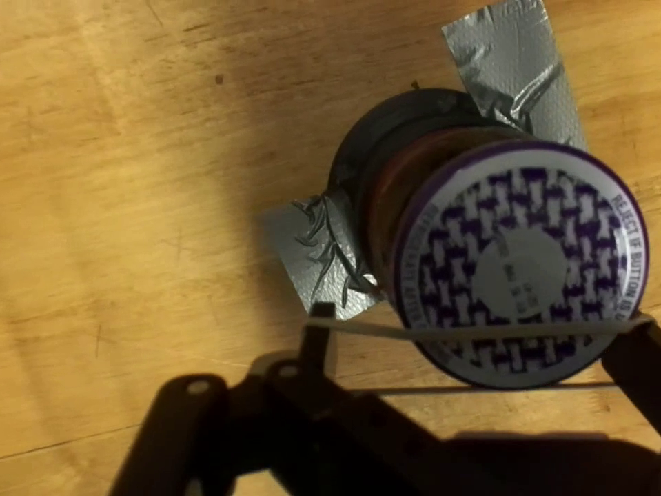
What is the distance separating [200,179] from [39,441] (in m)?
0.17

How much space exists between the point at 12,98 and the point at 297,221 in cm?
14.3

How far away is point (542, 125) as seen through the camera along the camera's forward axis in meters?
0.25

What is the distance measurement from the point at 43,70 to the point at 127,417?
182mm

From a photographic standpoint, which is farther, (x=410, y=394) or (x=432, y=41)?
(x=410, y=394)

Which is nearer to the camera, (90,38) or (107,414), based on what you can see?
(90,38)

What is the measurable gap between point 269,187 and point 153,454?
0.592 ft

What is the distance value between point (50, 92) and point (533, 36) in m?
0.23

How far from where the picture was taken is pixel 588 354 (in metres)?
0.13

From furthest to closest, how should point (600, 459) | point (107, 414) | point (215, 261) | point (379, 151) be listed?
point (107, 414)
point (215, 261)
point (379, 151)
point (600, 459)

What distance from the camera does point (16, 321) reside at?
0.28 meters

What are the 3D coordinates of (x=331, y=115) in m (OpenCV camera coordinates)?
(0.001, -0.065, 0.250)

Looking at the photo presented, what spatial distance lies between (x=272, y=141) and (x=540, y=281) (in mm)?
165

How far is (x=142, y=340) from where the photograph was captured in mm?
280

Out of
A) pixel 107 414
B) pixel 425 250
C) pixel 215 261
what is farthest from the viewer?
pixel 107 414

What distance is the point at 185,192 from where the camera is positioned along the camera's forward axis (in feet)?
0.85

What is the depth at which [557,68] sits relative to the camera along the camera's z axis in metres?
0.24

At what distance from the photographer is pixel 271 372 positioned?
0.12 m

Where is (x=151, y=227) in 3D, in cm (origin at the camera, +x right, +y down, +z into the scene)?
(-9.0, -1.0, 26.5)

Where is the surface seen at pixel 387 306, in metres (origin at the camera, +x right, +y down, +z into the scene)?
(0.031, 0.032, 0.273)

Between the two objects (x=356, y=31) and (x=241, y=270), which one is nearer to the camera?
(x=356, y=31)

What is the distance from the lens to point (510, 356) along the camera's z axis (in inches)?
5.07

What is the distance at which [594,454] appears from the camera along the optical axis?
0.289ft
